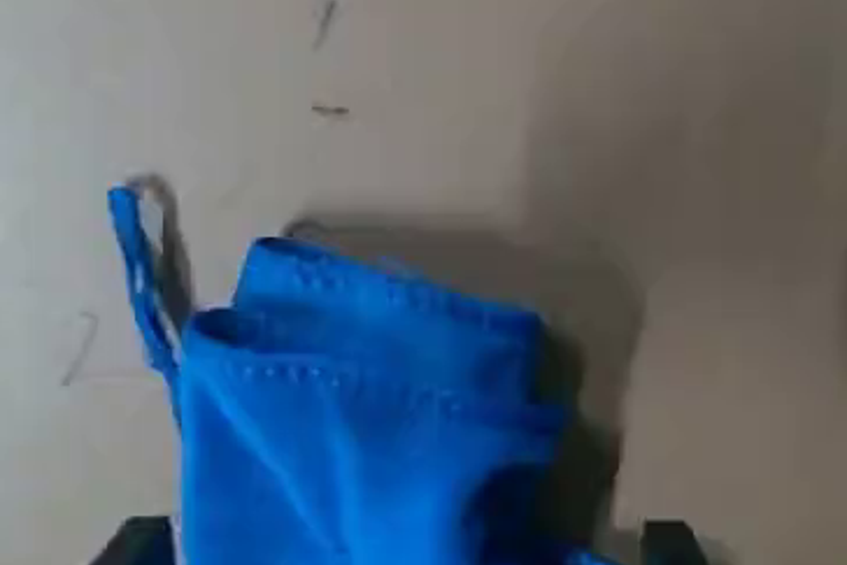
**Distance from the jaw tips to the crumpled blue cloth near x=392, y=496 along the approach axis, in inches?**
0.9 inches

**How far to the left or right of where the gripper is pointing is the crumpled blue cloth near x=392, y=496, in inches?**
Left 0.2 inches

